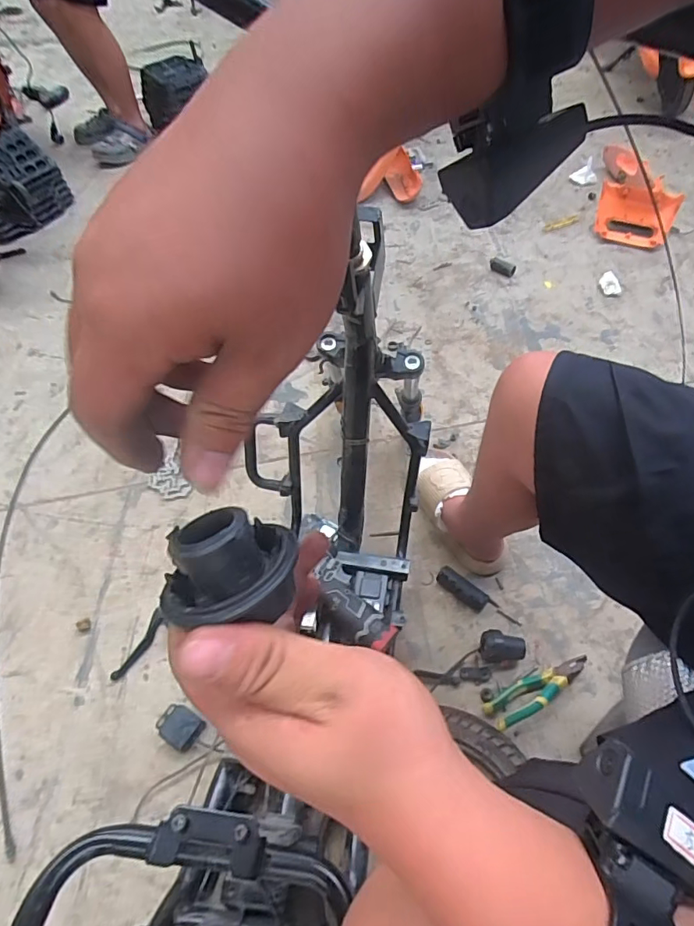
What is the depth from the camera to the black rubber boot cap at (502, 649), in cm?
83.5
